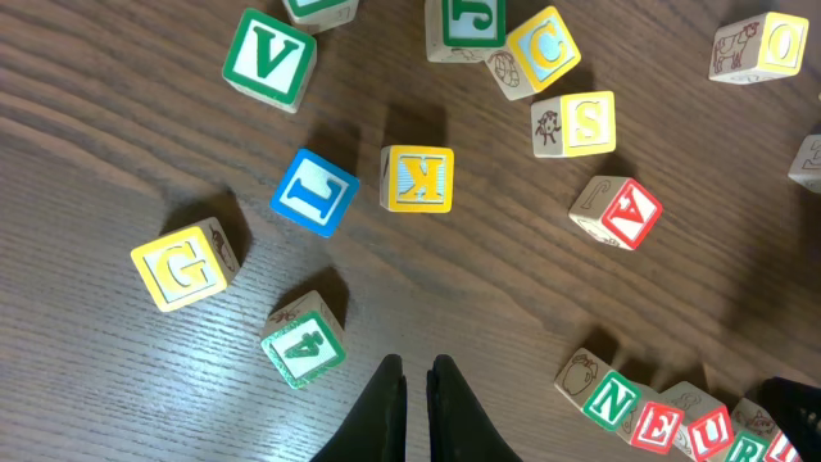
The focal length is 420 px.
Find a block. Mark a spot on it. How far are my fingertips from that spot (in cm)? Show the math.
Where the fingertips would meet: at (409, 378), depth ≈ 9.5 cm
Block: at (186, 263), depth ≈ 17.5 cm
Ahead = object depth − fingertip depth = 17.5 − 9.5 = 8.0 cm
Right of the fingertips ≈ -9.5 cm
Down from the fingertips ≈ -2.0 cm
Total distance = √(ahead² + right² + down²) = √(8.0² + (-9.5)² + (-2.0)²) = 12.6 cm
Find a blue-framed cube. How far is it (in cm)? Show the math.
Pixel: (317, 188)
Edges: (285, 176), (346, 210)
Span in the image = √((346 − 285)² + (210 − 176)²) = 70 px
Real span ≈ 3.0 cm
Distance = focal length × real span / span in the image = 420 × 3.0 / 70 = 18.0 cm
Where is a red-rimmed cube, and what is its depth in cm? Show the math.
Pixel: (617, 209)
Edges: (586, 188), (647, 233)
Span in the image = √((647 − 586)² + (233 − 188)²) = 76 px
Real span ≈ 4.0 cm
Distance = focal length × real span / span in the image = 420 × 4.0 / 76 = 22.1 cm
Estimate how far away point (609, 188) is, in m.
0.224
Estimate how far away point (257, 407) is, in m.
0.223
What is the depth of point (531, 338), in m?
0.253
